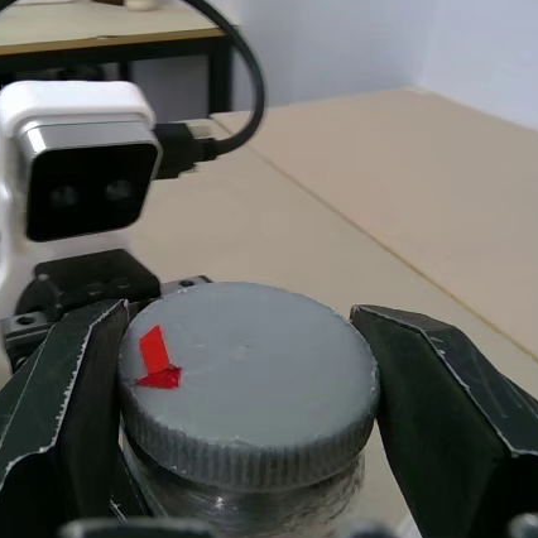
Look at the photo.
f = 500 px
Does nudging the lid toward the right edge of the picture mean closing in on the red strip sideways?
no

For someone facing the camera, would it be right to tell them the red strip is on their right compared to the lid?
yes

